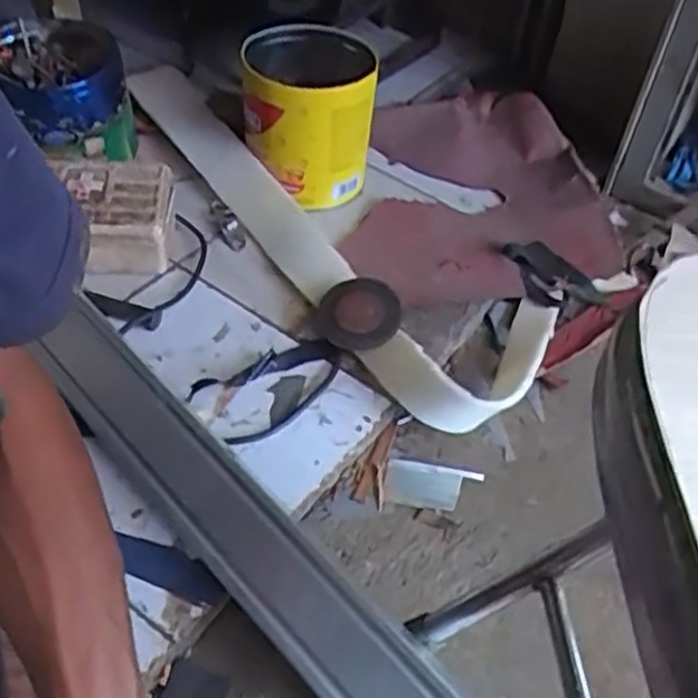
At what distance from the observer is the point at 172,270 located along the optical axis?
0.808 m

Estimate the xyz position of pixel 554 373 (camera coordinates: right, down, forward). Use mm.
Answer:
(209, 25, 776)

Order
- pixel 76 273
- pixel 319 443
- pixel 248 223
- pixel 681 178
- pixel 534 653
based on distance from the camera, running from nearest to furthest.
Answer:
1. pixel 76 273
2. pixel 534 653
3. pixel 319 443
4. pixel 248 223
5. pixel 681 178

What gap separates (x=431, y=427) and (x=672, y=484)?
0.510m

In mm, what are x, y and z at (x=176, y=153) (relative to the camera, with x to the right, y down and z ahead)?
(-206, -232, 911)

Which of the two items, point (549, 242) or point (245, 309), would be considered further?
point (549, 242)

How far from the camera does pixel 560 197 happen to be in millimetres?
925

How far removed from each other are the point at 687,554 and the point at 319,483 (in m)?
0.494

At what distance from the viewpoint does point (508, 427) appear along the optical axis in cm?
74.6

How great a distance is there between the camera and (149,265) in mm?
790

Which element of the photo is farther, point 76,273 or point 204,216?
point 204,216

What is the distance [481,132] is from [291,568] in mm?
623

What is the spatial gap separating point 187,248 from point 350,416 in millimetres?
277

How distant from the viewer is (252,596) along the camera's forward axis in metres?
0.562

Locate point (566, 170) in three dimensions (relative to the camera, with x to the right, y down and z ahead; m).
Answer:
(0.273, -0.224, 0.959)

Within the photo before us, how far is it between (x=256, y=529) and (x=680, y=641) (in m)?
0.426

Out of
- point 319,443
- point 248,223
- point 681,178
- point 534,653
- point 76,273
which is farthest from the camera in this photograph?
point 681,178

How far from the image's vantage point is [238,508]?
588 mm

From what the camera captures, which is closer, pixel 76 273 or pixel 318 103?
pixel 76 273

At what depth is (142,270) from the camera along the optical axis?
79.8cm

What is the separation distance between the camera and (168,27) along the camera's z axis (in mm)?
1093

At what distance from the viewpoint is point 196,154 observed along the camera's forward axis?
0.899 metres

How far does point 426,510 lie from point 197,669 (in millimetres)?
232
